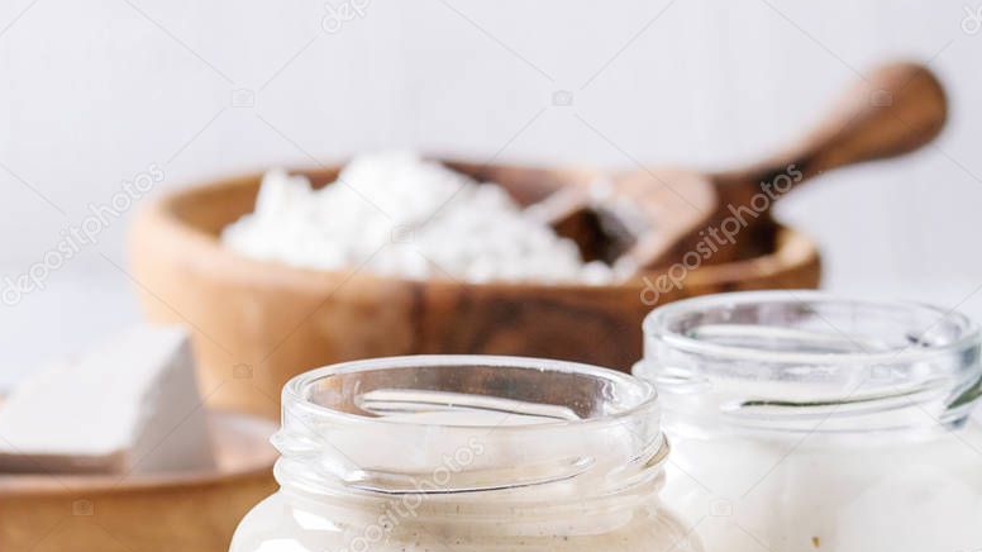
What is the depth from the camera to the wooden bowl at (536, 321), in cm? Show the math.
Edge pixels: (149, 317), (788, 226)
Physical span across the view ≈ 12.0 cm
Apparent span = √((788 − 149)² + (317 − 226)²) = 645 px
Focal length ≈ 5670 px
Distance from the camera = focal length × physical span / apparent span = 5670 × 12.0 / 645 = 105.5 cm
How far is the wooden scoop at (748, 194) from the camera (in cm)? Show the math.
Edge pixels: (579, 247), (950, 107)
Physical span across the view ≈ 8.1 cm
Apparent span = √((950 − 579)² + (247 − 107)²) = 397 px
Distance from the camera = focal length × physical span / apparent span = 5670 × 8.1 / 397 = 115.7 cm
